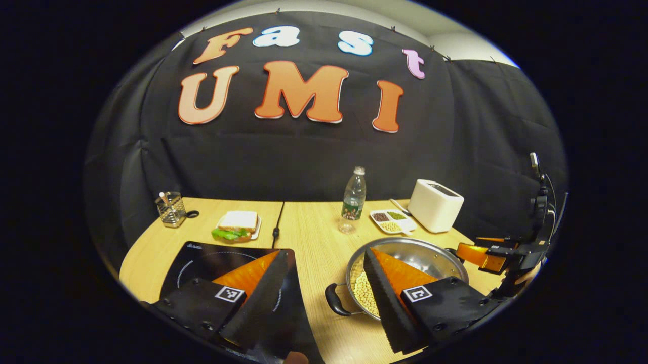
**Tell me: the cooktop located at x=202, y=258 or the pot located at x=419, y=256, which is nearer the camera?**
the cooktop

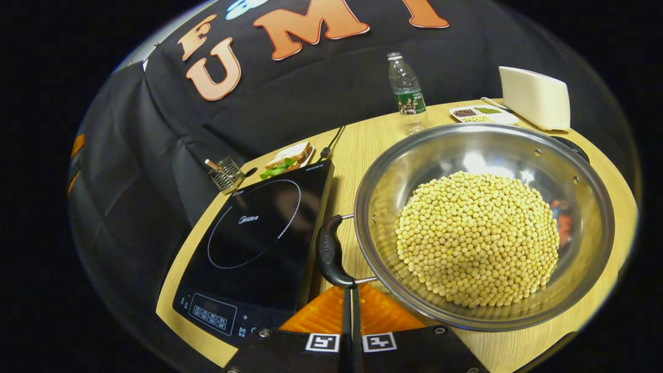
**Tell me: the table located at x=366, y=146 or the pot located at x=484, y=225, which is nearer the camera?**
the pot

